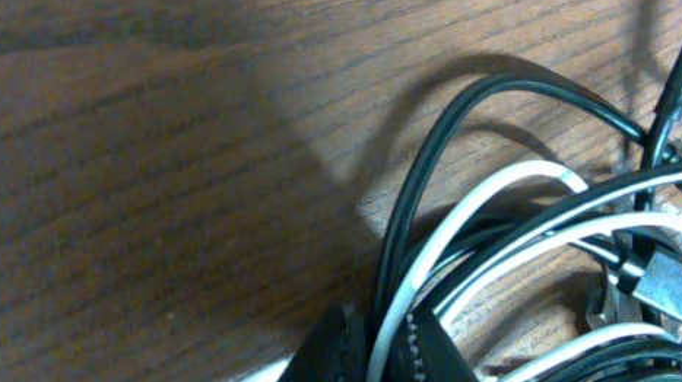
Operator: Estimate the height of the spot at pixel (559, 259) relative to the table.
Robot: Its height is 0.0 centimeters.
